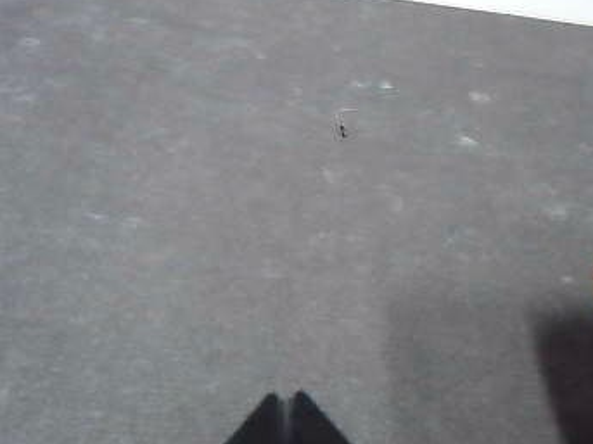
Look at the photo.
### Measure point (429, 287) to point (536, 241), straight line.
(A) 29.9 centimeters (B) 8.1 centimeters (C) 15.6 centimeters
B

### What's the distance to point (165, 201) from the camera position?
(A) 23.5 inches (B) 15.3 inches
B

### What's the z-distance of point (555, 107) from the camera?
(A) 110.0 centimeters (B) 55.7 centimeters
B

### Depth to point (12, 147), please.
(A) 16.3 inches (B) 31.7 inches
A

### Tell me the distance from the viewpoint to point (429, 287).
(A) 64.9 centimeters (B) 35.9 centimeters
B

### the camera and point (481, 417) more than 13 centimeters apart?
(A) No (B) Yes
B

